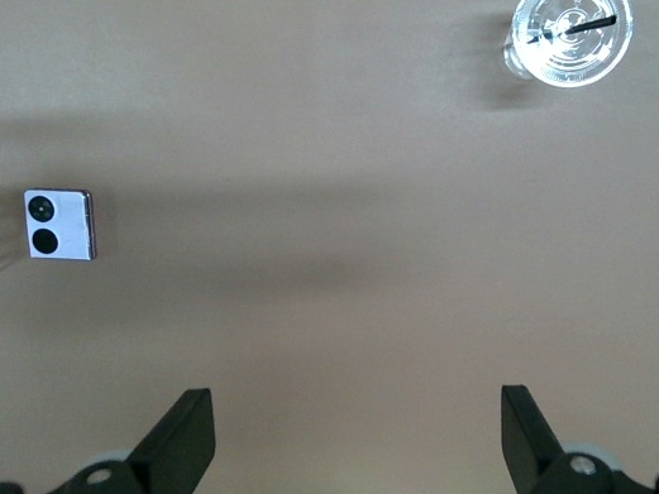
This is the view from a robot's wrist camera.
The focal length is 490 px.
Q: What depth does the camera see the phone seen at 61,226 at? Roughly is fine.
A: Roughly 58 cm.
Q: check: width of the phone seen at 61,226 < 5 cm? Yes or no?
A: No.
